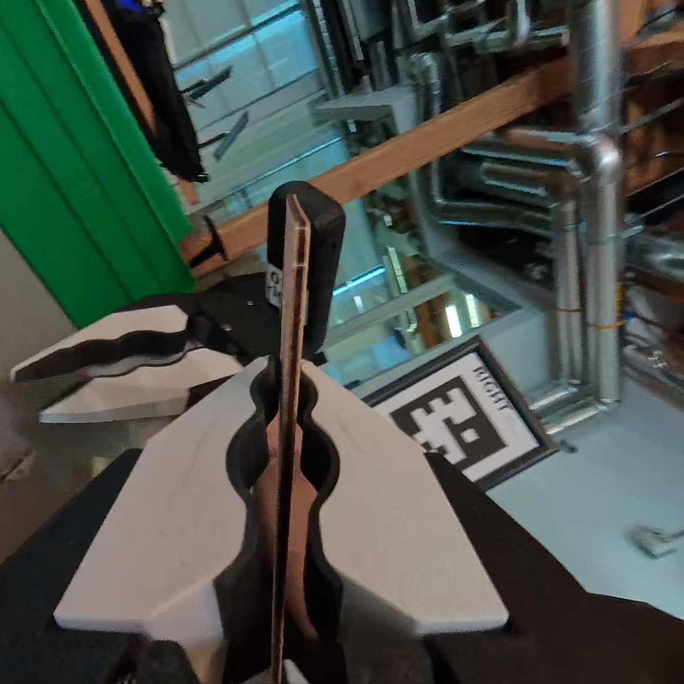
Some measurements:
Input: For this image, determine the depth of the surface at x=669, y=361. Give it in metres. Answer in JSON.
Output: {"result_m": 3.17}
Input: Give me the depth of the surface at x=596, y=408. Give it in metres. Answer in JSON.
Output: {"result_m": 3.09}
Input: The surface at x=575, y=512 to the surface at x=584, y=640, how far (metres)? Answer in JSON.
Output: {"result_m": 3.13}
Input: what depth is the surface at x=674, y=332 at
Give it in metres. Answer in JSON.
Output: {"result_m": 3.35}
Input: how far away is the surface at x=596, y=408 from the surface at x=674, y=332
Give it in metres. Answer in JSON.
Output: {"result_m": 0.78}
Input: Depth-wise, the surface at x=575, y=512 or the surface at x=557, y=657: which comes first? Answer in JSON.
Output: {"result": "surface at x=557, y=657"}
